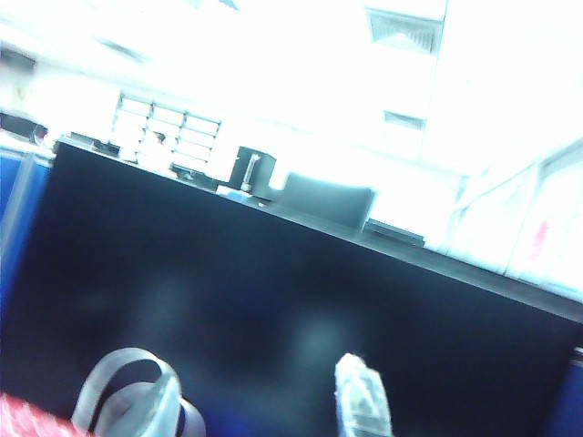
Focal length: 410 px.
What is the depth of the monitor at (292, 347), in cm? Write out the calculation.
Actual size ≈ 59.6 cm
Edge pixels: (19, 267), (545, 422)
Apparent size = √((545 - 19)² + (422 - 267)²) = 548 px
Distance from the camera = focal length × actual size / apparent size = 410 × 59.6 / 548 = 44.6 cm
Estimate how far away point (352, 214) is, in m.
0.75
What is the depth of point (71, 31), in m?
5.57
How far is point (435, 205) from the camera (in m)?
6.32
